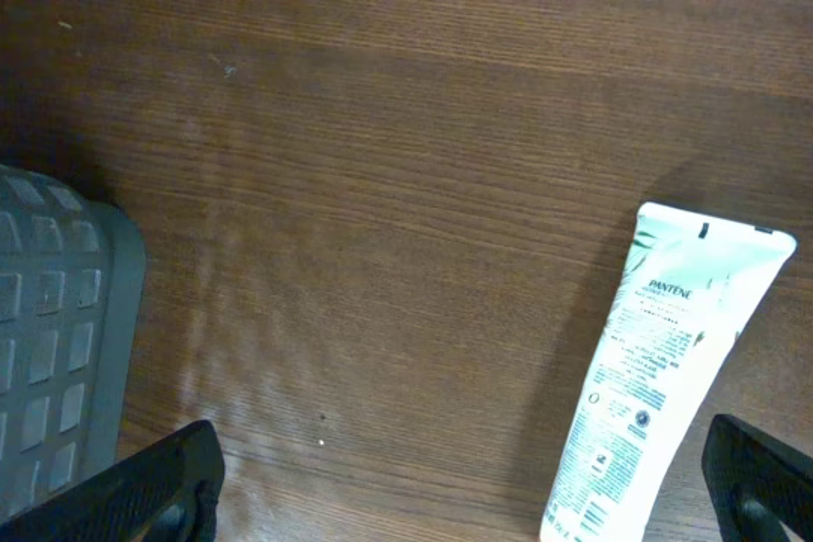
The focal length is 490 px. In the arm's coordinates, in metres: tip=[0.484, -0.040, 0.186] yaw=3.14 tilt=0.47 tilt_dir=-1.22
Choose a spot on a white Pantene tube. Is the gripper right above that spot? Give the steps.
White Pantene tube: pixel (703, 262)
Going straight down, the gripper lands at: (520, 324)
Gap right in the picture ≈ 0.089 m
Gap up in the picture ≈ 0.036 m
Picture right, in the arm's axes = (cos(yaw), sin(yaw)) = (cos(3.14), sin(3.14)) = (-1.000, 0.002)
Picture up, in the arm's axes = (-sin(yaw), cos(yaw)) = (-0.002, -1.000)
Move = gap right × picture right + gap up × picture up = 0.089 × (-1.000, 0.002) + 0.036 × (-0.002, -1.000) = (-0.089, -0.036) m
Target = tip + move = (0.484, -0.040) + (-0.089, -0.036) = (0.395, -0.076) m
Length of the move = √((-0.089)² + (-0.036)²) = 0.096 m
Lined up (within 0.02 m)? 0.096 ≥ 0.02, so no
